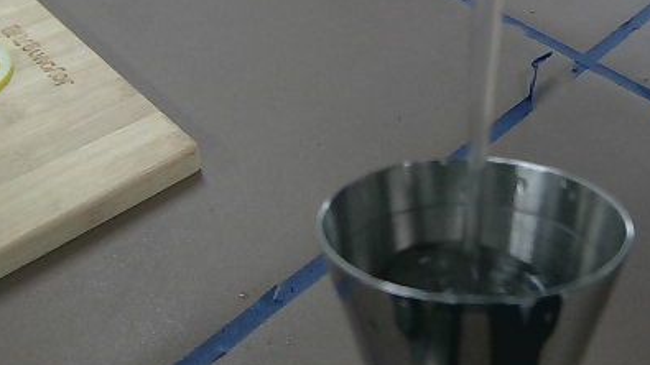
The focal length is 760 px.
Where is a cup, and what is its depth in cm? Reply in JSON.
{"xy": [473, 354], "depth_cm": 10.1}
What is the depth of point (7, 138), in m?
0.37
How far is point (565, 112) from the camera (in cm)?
45.4
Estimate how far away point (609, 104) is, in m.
0.47
